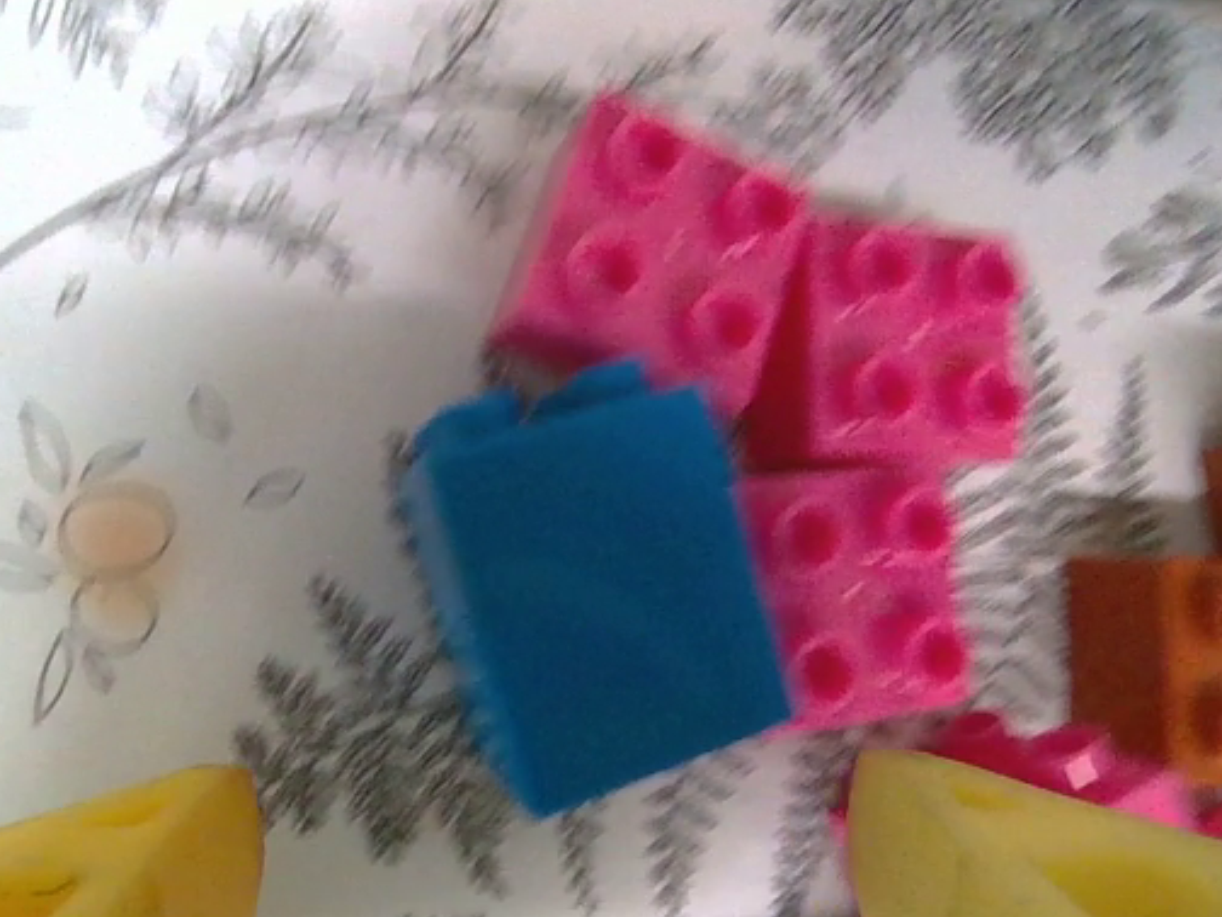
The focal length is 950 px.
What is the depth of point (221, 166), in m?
0.123
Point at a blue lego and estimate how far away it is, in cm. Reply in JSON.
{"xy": [573, 520], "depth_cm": 9.7}
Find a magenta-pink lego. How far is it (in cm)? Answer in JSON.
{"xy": [660, 246], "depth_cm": 11.4}
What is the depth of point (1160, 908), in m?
0.070
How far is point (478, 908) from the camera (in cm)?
12.2
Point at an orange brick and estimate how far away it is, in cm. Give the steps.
Position in the image: (1189, 646)
Edges: (1185, 559), (1185, 772)
Apparent span = 772 - 559 = 213 px
Physical span ≈ 2.9 cm
Distance from the camera = focal length * physical span / apparent span = 950 * 2.9 / 213 = 12.9 cm
